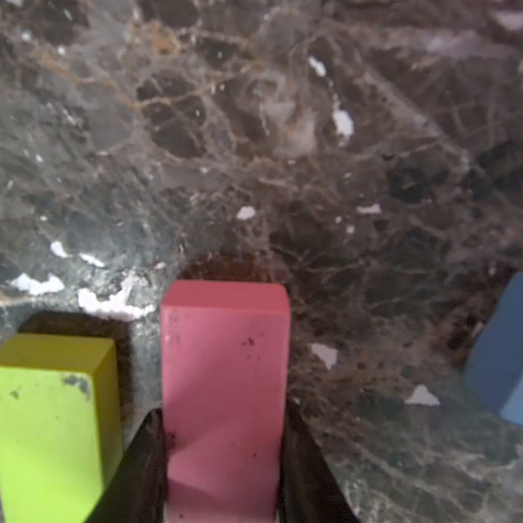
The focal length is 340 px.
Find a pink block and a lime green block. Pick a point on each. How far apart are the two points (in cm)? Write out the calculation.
Pink block: pixel (224, 320), depth: about 7.4 cm
Lime green block: pixel (47, 376), depth: about 8.2 cm
Difference across the image: about 4.5 cm
Depth difference = 8.2 - 7.4 = 0.8 cm
Straight-line distance = sqrt(difference across the image^2 + depth difference^2) = sqrt(4.5^2 + 0.8^2) = 4.6 cm
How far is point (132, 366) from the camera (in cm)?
9.6
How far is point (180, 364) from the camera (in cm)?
7.7
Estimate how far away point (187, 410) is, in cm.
8.0
